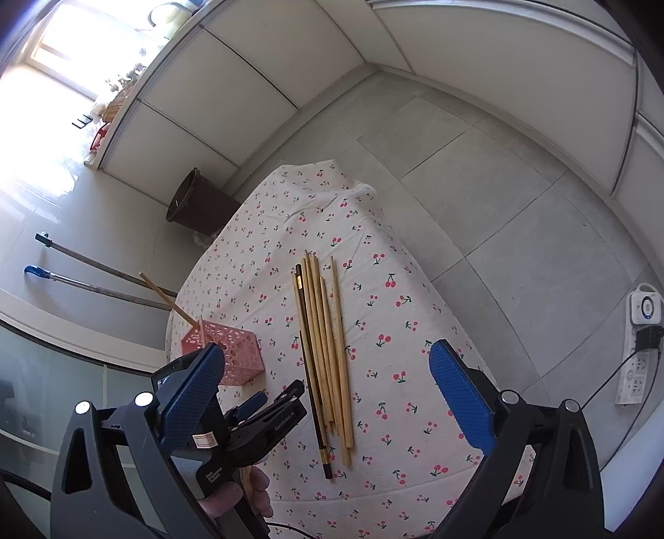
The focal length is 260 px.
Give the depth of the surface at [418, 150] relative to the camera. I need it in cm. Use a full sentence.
The distance between the camera and the surface at [418, 150] comes out to 64.6 centimetres.
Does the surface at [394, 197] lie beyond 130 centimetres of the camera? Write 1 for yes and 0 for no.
0
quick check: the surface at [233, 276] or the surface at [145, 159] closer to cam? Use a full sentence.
Looking at the surface at [233, 276] and the surface at [145, 159], the camera sits closer to the surface at [233, 276].
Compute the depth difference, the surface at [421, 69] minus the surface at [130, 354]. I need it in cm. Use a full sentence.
The front-to-back separation from the surface at [130, 354] back to the surface at [421, 69] is 8.1 centimetres.
